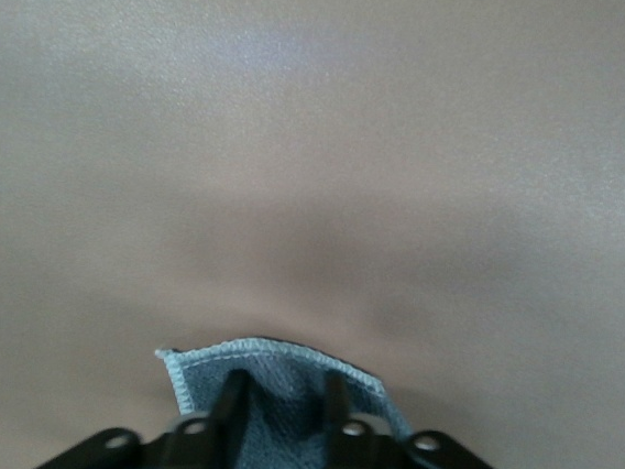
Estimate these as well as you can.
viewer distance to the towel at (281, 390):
0.143 meters
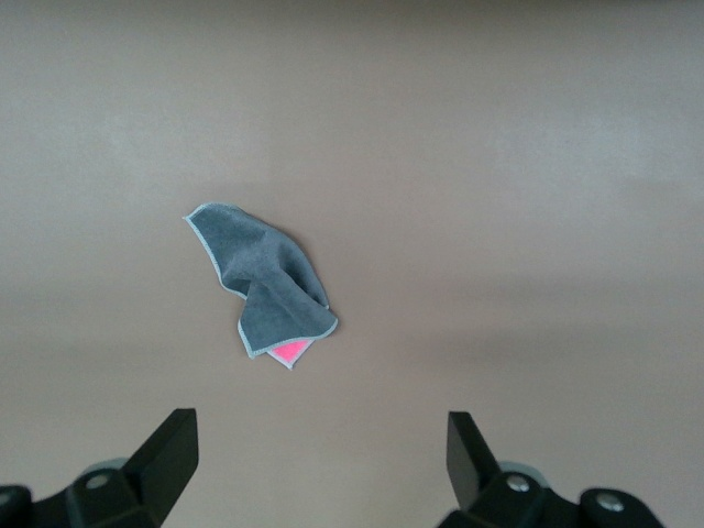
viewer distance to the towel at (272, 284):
0.517 meters
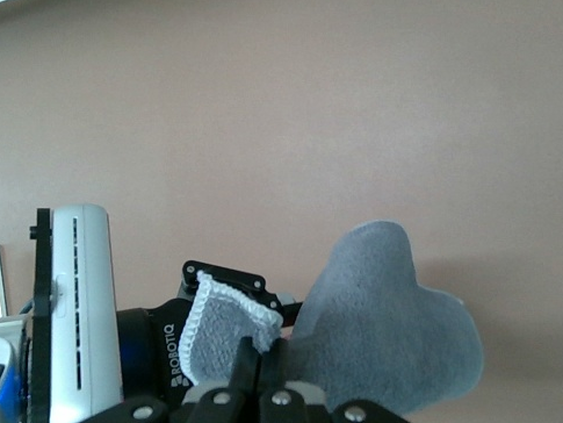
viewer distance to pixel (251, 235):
0.613 meters
